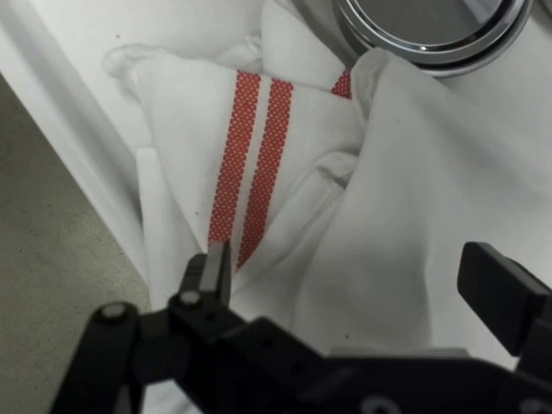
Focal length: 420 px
Is point <61, 319> more remote from the camera than point <438, 50>? Return a boolean.
True

What's the camera depth reading for point <71, 26>? Don't use digits.
One hundred ninety-eight millimetres

Judging from the image, how far is point <537, 233> from the white towel at <390, 190>? Don't use digits.
Eighty-nine millimetres

For this image, is the white towel at <390, 190> less than 400 millimetres away from the camera? Return a boolean.
True

Work out how far point <537, 233> is from the camera's viewpoint. Don't use digits.
Two hundred twelve millimetres

What's the camera depth reading for point <293, 83>? Don't use digits.
One hundred eighty-two millimetres

What's the camera depth reading for point <258, 105>? Don't use digits.
One hundred seventy-seven millimetres

What's the length of the vector from point <438, 50> to point <61, 319>? Don't use digits.
One thousand seventeen millimetres

